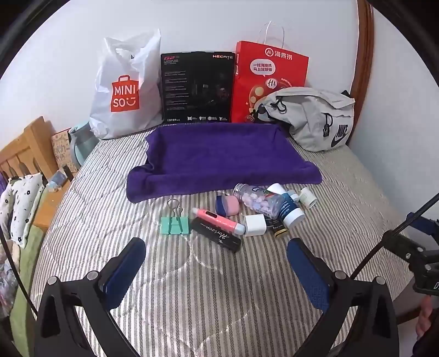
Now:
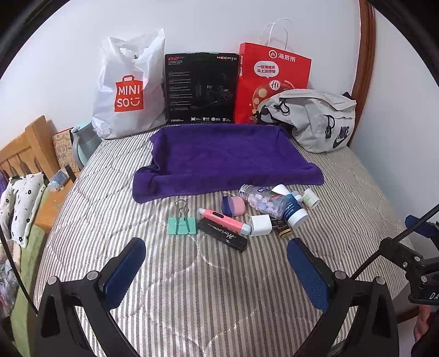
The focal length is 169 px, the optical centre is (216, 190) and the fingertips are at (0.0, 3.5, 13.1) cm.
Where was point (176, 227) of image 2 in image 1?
[169, 227]
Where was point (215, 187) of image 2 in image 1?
[210, 186]
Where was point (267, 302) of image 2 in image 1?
[261, 304]
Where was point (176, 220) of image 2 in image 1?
[168, 220]
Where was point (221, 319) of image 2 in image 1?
[213, 321]
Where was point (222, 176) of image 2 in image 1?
[217, 175]
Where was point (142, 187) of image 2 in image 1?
[136, 187]
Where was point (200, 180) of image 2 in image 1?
[195, 179]
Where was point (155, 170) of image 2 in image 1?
[150, 170]
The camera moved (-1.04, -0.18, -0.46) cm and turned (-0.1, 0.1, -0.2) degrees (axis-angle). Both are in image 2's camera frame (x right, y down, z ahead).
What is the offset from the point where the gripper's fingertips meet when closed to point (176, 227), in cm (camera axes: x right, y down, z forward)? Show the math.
Match in image 1: (169, 227)
Lens distortion: small
Corrected for the turn = (169, 227) rotated by (0.1, -0.1, 0.2) degrees = (169, 227)
Shift in x = 169 − 176 = -7 px, too small to triangulate
Estimated depth ≈ 24.5 cm
Right of the camera ≈ -6.0 cm
Down from the camera ≈ 5.6 cm
Offset = (right, down, depth) − fingertips = (-6.0, 5.6, 24.5) − (0.0, 3.5, 13.1) = (-6.0, 2.1, 11.4) cm
Would closing now pinch that exact spot? no
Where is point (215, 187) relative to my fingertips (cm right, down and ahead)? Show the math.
Match in image 1: (210, 186)
Lens distortion: small
Corrected for the turn = (210, 186) rotated by (0.1, -0.1, 0.2) degrees = (210, 186)
Shift in x = 210 − 215 = -5 px, too small to triangulate
Estimated depth ≈ 30.2 cm
Right of the camera = (x − centre x) × depth / focal length = (215 − 216) × 30.2 / 169 = -0.2 cm
Down from the camera = (y − centre y) × depth / focal length = (187 − 190) × 30.2 / 169 = -0.5 cm
Offset = (right, down, depth) − fingertips = (-0.2, -0.5, 30.2) − (0.0, 3.5, 13.1) = (-0.2, -4.0, 17.1) cm
Would closing now pinch that exact spot? no
